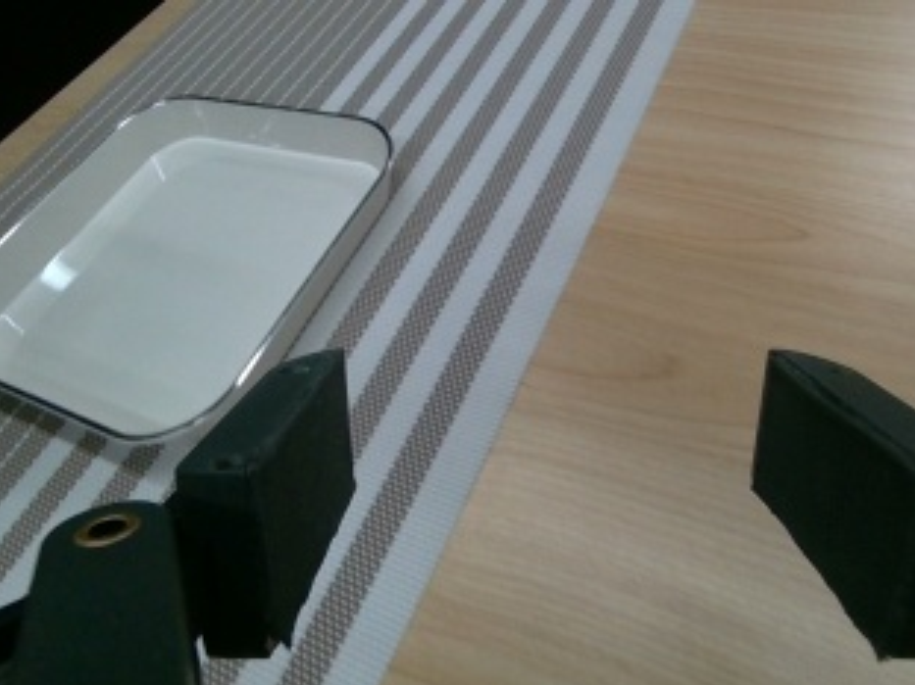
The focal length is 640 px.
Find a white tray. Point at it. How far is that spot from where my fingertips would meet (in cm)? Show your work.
Where the fingertips would meet: pixel (552, 389), depth: about 11.2 cm
White tray: pixel (163, 257), depth: about 26.4 cm
Forward = object depth - fingertip depth = 26.4 - 11.2 = 15.2 cm
Right of the fingertips: about -14.9 cm
Down from the fingertips: about -4.6 cm
Distance = sqrt(forward^2 + right^2 + down^2) = sqrt(15.2^2 + (-14.9)^2 + (-4.6)^2) = 21.8 cm
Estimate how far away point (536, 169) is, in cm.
25.0
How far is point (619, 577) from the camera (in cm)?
16.2
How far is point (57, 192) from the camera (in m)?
0.273
